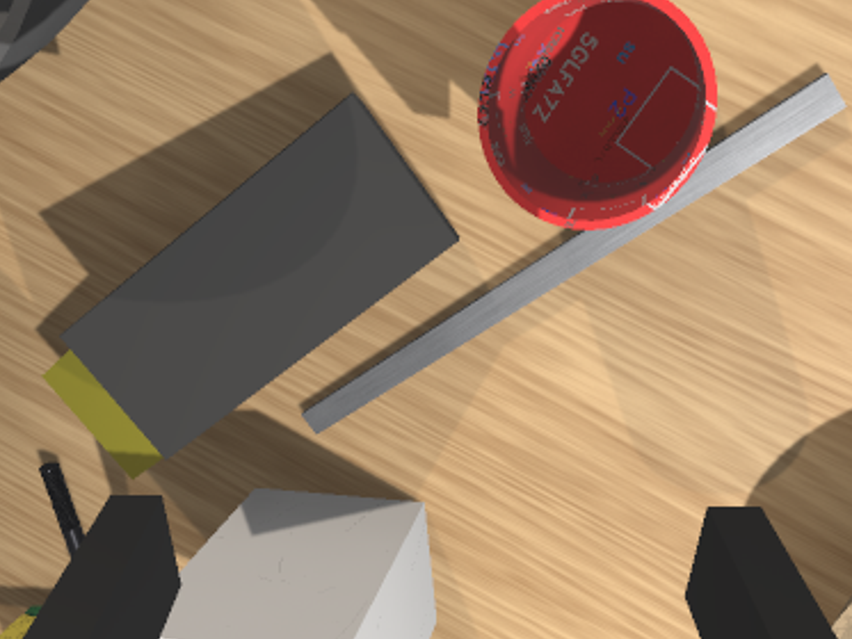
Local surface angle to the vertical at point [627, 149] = 90 degrees
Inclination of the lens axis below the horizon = 64 degrees
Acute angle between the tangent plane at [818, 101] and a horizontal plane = 0 degrees
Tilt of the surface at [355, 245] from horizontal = 17 degrees
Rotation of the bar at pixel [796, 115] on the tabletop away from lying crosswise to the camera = 38 degrees
